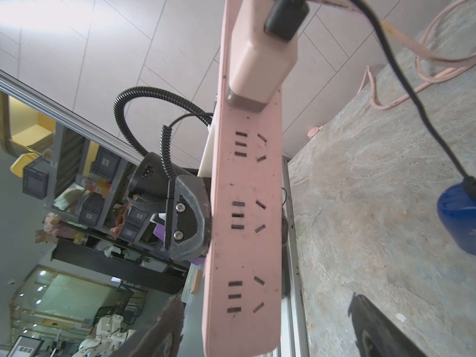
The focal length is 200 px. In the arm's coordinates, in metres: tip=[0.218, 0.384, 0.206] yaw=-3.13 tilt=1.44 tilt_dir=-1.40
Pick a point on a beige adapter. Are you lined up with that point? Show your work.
Beige adapter: at (262, 56)
Going straight down, the gripper lands: below the picture
Gap right in the picture ≈ 0.063 m
Gap up in the picture ≈ 0.067 m
Picture right, in the arm's axes = (cos(yaw), sin(yaw)) = (cos(-3.13), sin(-3.13)) = (-1.000, -0.012)
Picture up, in the arm's axes = (-sin(yaw), cos(yaw)) = (0.012, -1.000)
Move = gap right × picture right + gap up × picture up = 0.063 × (-1.000, -0.012) + 0.067 × (0.012, -1.000) = (-0.062, -0.068) m
Goal = tip + move = (0.218, 0.384) + (-0.062, -0.068) = (0.156, 0.316) m
Length of the move = √((-0.062)² + (-0.068)²) = 0.092 m
Lined up (within 0.02 m)? 0.092 ≥ 0.02, so no
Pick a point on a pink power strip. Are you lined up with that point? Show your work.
Pink power strip: at (242, 290)
Going straight down, the gripper lands: below the picture
Gap right in the picture ≈ -0.017 m
Gap up in the picture ≈ 0.011 m
Picture right, in the arm's axes = (cos(yaw), sin(yaw)) = (cos(-3.13), sin(-3.13)) = (-1.000, -0.012)
Picture up, in the arm's axes = (-sin(yaw), cos(yaw)) = (0.012, -1.000)
Move = gap right × picture right + gap up × picture up = -0.017 × (-1.000, -0.012) + 0.011 × (0.012, -1.000) = (0.017, -0.011) m
Goal = tip + move = (0.218, 0.384) + (0.017, -0.011) = (0.235, 0.373) m
Length of the move = √(0.017² + (-0.011)²) = 0.02025 m
Lined up (within 0.02 m)? 0.02025 ≥ 0.02, so no
